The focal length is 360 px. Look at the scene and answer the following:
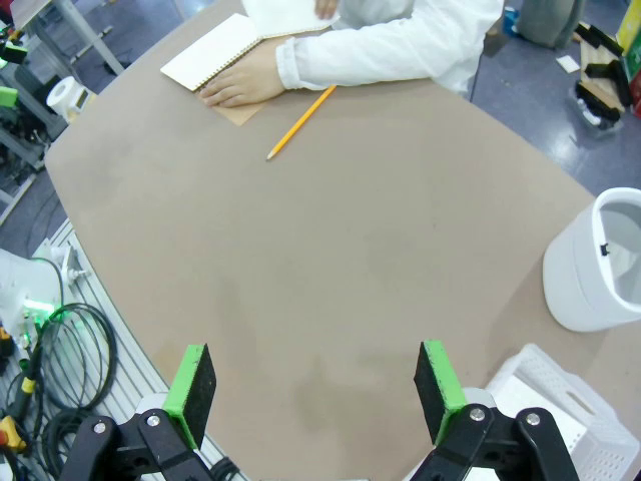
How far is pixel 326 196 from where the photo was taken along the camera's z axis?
1.587 ft

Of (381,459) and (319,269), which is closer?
(381,459)

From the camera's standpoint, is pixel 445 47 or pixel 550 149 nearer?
pixel 445 47

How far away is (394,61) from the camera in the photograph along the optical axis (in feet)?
1.587

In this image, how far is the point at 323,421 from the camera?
0.391m

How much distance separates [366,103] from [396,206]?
18.2 cm

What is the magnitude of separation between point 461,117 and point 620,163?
1.530 m

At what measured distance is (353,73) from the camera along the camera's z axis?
0.504 meters

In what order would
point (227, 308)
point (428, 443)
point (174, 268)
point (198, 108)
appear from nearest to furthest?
point (428, 443)
point (227, 308)
point (174, 268)
point (198, 108)

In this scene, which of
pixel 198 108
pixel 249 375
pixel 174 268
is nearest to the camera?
pixel 249 375

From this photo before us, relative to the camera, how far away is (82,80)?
217.7 cm

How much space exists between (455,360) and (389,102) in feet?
1.246

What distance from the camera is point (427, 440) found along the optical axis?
0.366m

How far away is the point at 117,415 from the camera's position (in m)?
0.571

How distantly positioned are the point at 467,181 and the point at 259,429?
1.359ft

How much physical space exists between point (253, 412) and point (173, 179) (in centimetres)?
36.5

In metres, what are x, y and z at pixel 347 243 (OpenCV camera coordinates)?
(0.032, -0.008, 0.458)

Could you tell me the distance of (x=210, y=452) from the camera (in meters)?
0.526

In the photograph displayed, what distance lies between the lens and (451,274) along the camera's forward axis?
42.6 centimetres

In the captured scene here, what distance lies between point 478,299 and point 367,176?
0.709ft

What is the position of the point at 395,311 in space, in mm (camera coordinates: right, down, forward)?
(87, 73, 422)

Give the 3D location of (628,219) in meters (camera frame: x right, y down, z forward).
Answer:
(0.357, -0.034, 0.314)

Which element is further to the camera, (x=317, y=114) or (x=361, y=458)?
(x=317, y=114)
